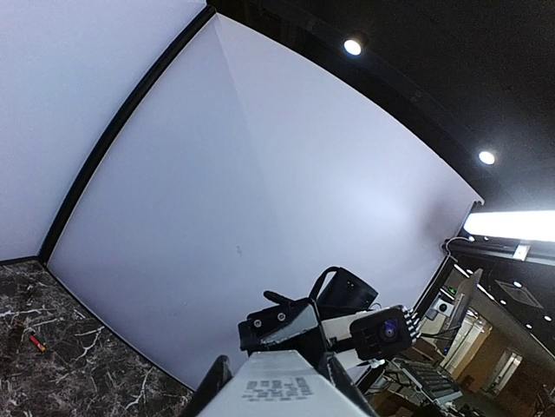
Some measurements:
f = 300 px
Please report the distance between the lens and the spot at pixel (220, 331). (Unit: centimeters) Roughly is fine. 76 centimeters.
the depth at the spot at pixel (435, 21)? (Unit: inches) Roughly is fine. 69 inches.
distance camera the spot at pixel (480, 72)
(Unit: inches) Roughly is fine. 72 inches.
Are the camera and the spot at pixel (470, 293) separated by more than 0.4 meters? Yes.
